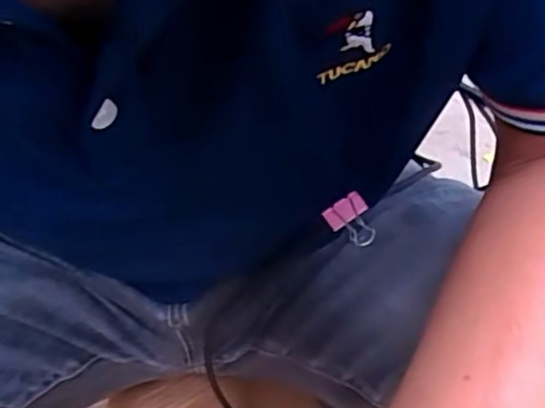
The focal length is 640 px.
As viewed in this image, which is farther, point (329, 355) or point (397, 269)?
point (329, 355)

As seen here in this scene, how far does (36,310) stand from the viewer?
0.422 meters

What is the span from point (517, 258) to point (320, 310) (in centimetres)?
20.7

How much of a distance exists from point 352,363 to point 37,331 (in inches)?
8.49

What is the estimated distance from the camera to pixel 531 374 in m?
0.198

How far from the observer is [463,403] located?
197mm

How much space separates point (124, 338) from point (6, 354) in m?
0.079

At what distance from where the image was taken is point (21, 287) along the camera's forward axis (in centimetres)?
41.0

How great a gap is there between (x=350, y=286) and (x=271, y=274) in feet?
0.193

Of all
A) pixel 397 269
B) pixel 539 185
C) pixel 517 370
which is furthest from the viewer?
pixel 397 269

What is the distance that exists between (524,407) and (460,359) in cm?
2.5

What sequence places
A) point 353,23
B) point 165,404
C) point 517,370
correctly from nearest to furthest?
1. point 517,370
2. point 353,23
3. point 165,404

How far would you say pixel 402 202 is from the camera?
0.404 metres

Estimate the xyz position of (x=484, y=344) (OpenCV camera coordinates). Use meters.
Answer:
(0.069, 0.046, 0.211)

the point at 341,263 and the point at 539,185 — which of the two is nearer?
the point at 539,185

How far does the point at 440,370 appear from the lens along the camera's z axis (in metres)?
0.215

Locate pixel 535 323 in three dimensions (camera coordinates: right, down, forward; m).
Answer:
(0.084, 0.039, 0.209)

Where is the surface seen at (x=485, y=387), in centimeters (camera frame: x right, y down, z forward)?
(6.5, 5.6, 19.7)

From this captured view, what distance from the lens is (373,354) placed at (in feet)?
1.256

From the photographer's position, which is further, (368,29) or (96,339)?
(96,339)

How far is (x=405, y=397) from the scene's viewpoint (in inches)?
8.55

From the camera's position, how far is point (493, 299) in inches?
8.84

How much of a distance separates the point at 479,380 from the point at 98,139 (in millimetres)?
152
